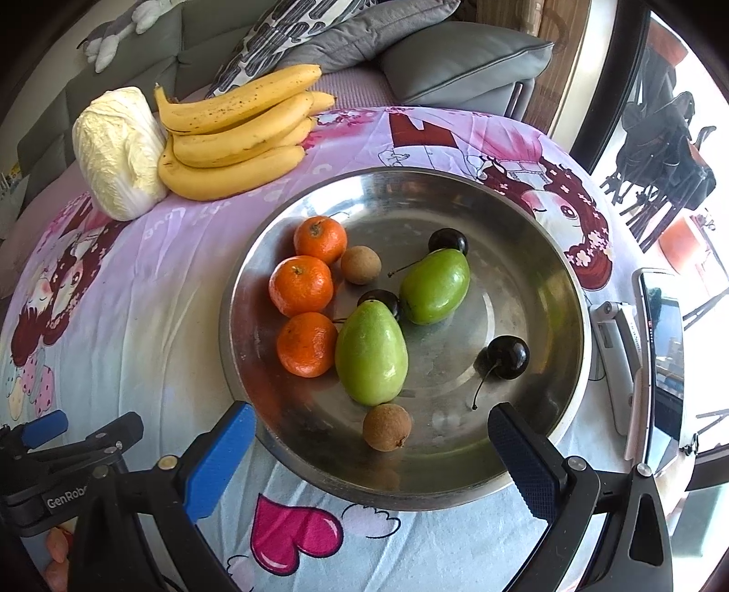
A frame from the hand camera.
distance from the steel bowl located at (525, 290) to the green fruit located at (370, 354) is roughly 13.2 centimetres
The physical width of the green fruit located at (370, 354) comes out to 3.6 centimetres.
